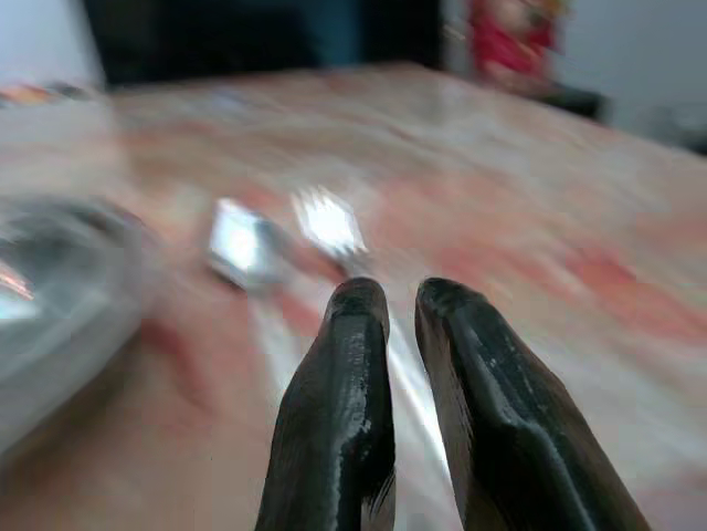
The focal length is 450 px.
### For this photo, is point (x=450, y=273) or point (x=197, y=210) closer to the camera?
Point (x=450, y=273)

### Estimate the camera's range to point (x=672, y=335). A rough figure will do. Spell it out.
Eighteen centimetres

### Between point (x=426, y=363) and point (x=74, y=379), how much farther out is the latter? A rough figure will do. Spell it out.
Six centimetres

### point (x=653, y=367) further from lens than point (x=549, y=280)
Nope

